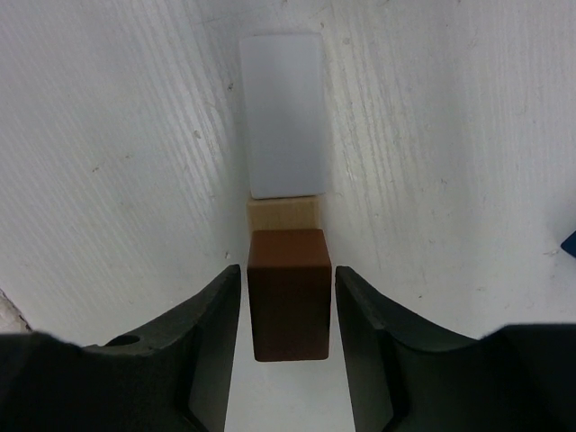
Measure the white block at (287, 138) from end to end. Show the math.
Physical size ≈ 6.1 cm
Edge pixels: (280, 35), (291, 195)
Size in the image = √((291 - 280)² + (195 - 35)²) = 160 px
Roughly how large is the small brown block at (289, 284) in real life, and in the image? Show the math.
Physical size ≈ 5.1 cm
Edge pixels: (288, 231), (291, 360)
Size in the image = √((291 - 288)² + (360 - 231)²) = 129 px
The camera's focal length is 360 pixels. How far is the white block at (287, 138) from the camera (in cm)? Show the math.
Distance = focal length · physical size / size in the image = 360 · 6.1 / 160 = 13.7 cm
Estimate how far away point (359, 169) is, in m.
0.15
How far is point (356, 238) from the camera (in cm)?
16.5
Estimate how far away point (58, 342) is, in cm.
3.8
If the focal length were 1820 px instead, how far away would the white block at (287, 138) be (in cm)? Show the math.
Distance = focal length · physical size / size in the image = 1820 · 6.1 / 160 = 69.4 cm
